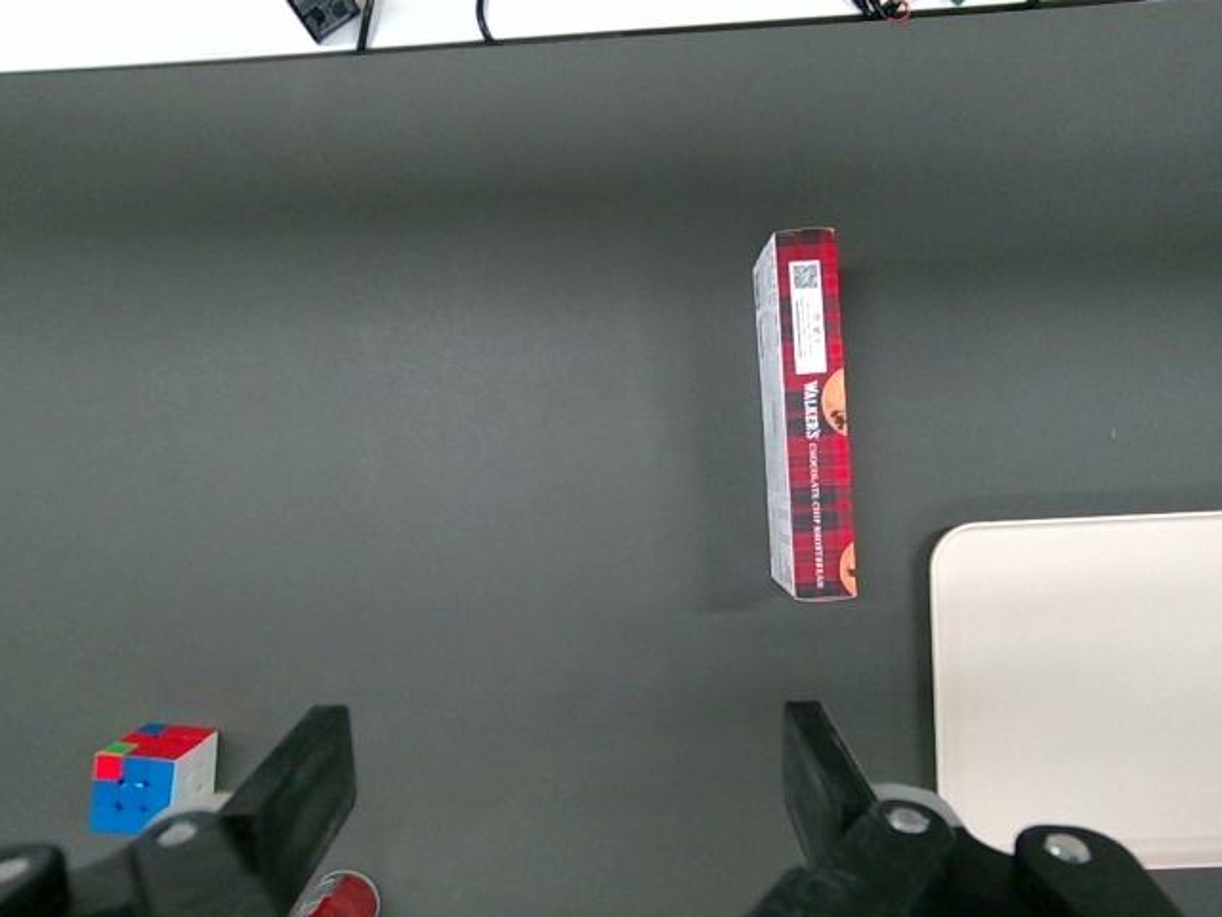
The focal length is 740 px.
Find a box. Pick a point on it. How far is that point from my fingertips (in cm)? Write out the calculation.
Where the fingertips would meet: pixel (561, 706), depth ≈ 16.3 cm
Box: pixel (812, 549), depth ≈ 47.2 cm
Forward = object depth − fingertip depth = 47.2 − 16.3 = 30.9 cm
Right of the fingertips ≈ 13.7 cm
Down from the fingertips ≈ -0.1 cm
Total distance = √(forward² + right² + down²) = √(30.9² + 13.7² + (-0.1)²) = 33.8 cm
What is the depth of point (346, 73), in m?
0.558
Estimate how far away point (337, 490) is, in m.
0.560
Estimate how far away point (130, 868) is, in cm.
9.8
